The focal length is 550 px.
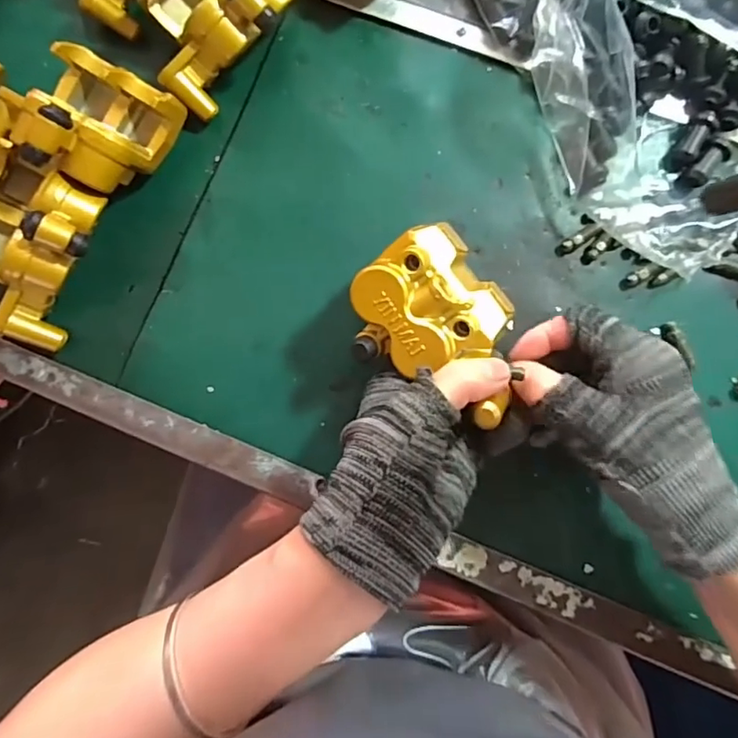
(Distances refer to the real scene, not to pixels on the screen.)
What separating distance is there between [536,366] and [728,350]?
142 mm

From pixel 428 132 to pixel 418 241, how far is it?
0.307 feet

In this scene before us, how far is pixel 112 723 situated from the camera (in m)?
0.249

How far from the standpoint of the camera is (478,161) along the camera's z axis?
0.314 meters

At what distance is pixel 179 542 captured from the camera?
476 millimetres

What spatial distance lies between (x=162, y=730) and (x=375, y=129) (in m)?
0.310

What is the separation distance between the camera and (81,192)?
277mm

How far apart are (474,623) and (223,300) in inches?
9.51

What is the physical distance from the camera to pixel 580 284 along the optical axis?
31.7 cm

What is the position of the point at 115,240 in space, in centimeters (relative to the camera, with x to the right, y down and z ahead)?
(-15.3, -8.0, 31.4)

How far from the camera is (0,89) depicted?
0.280 meters

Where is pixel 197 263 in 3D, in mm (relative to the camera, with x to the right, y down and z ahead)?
(-103, -66, 316)

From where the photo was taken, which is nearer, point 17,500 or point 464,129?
point 464,129

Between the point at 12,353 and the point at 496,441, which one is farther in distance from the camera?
the point at 12,353

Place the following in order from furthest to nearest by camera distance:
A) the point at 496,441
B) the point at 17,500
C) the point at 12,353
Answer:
the point at 17,500, the point at 12,353, the point at 496,441

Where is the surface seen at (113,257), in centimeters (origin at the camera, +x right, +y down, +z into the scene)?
(-15.4, -7.0, 31.6)

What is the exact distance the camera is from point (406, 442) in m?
0.232

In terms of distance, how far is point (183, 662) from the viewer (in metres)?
0.246

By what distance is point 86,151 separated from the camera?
0.267m

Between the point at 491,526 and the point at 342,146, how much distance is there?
0.763ft

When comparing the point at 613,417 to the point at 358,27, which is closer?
the point at 613,417

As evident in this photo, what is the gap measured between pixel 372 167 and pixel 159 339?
0.162 meters

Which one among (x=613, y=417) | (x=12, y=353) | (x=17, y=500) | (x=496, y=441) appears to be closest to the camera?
(x=613, y=417)
